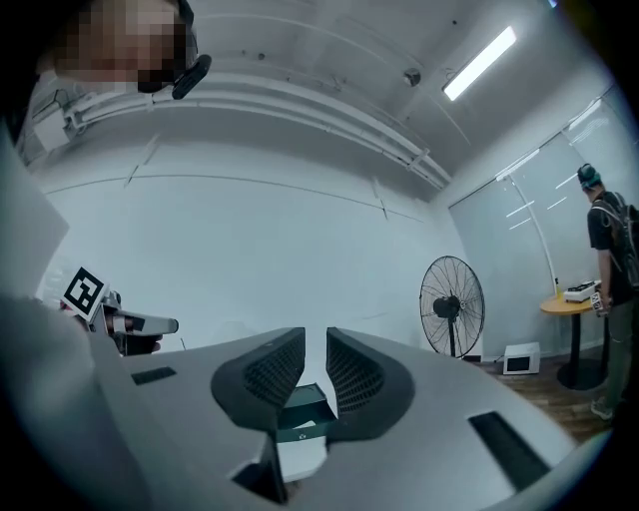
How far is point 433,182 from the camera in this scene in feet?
7.080

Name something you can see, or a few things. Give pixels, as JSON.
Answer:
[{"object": "box", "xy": [305, 408]}, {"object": "person", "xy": [609, 290]}]

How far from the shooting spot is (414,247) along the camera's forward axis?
1.773m

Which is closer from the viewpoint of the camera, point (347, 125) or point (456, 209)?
point (347, 125)

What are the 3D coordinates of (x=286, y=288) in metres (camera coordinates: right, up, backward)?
(-0.222, -0.230, -0.950)

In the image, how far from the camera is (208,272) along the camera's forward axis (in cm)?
77.7

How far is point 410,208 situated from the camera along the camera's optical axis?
215.0 centimetres

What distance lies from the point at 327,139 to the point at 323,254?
1.893 meters

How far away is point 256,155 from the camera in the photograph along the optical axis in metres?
1.264

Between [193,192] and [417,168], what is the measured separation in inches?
107.93

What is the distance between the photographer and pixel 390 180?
2.242m

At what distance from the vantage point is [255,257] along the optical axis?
3.074 feet

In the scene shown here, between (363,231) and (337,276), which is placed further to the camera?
(363,231)

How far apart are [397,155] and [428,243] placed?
1.348 m

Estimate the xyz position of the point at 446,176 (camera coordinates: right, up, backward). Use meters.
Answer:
(2.219, 1.360, -2.014)

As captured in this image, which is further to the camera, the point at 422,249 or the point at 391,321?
the point at 422,249

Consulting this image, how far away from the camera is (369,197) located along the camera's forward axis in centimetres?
174.0

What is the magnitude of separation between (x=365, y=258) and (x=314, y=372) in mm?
984
